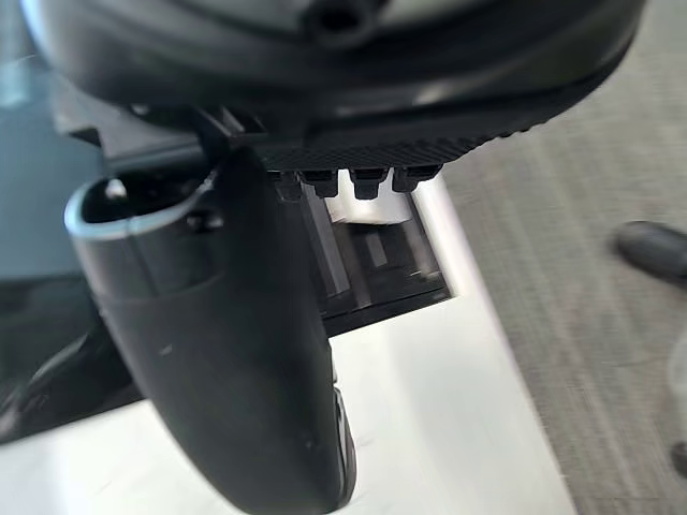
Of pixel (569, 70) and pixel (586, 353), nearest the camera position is pixel (569, 70).
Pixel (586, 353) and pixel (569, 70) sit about 65.1 centimeters from each other.
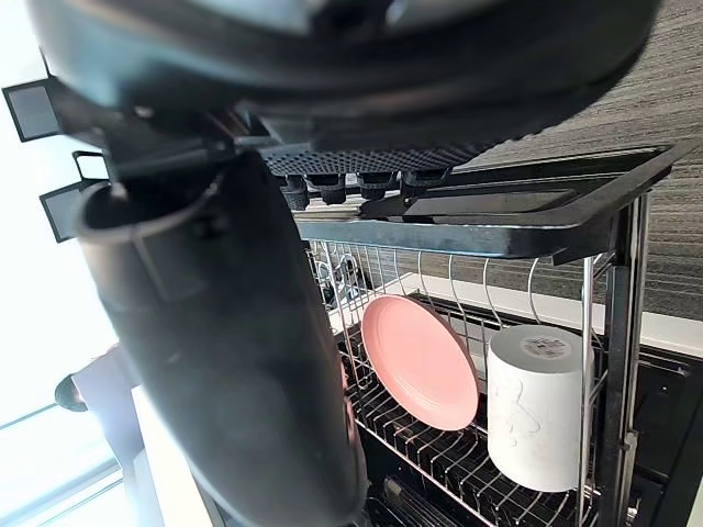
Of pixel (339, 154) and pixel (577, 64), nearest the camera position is pixel (577, 64).
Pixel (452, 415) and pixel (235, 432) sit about 41.0 centimeters from each other.
